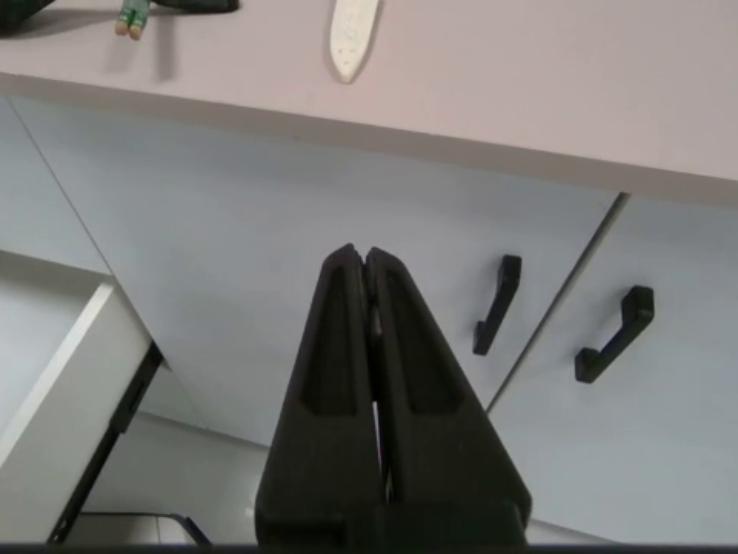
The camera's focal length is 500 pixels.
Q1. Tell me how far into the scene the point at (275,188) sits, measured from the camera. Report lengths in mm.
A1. approximately 340 millimeters

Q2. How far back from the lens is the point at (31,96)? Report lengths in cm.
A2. approximately 30 centimeters

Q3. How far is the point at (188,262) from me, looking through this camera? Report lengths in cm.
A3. approximately 44 centimeters

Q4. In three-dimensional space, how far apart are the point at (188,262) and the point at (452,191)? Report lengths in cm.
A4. approximately 25 centimeters

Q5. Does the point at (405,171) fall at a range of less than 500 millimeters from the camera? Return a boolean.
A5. true

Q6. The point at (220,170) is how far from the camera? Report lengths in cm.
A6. approximately 34 centimeters

